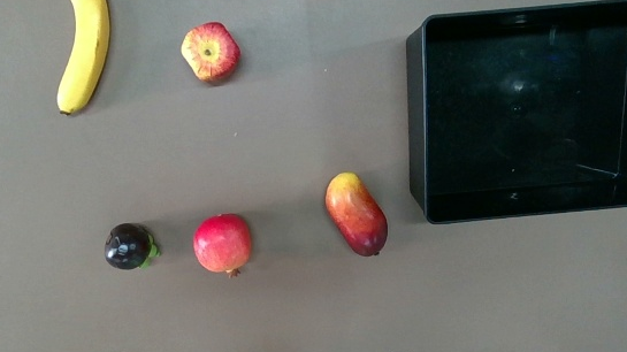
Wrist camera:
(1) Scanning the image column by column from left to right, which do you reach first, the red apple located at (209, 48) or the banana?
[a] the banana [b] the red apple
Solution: a
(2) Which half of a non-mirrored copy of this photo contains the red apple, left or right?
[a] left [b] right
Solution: a
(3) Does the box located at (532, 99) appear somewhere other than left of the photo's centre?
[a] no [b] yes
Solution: b
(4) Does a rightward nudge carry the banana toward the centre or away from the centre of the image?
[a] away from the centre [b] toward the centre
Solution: b
